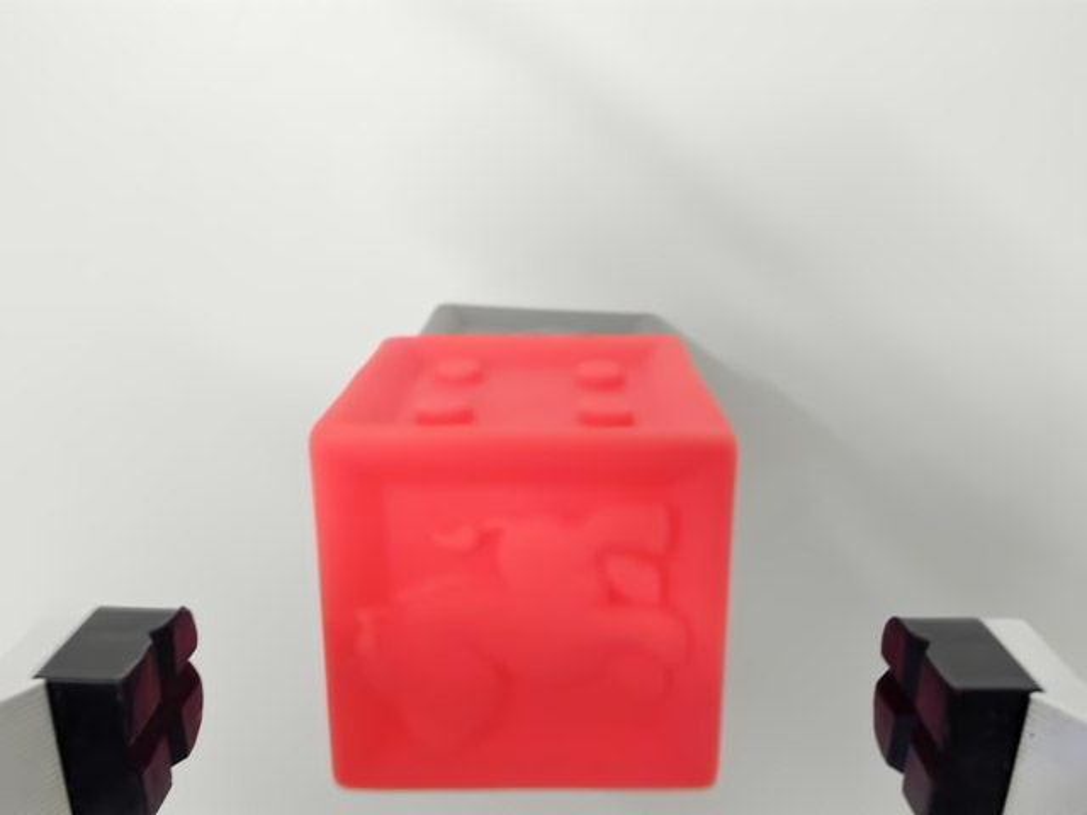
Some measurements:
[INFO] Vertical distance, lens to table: 207 millimetres
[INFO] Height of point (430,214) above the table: 0 millimetres
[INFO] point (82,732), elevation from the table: 123 millimetres
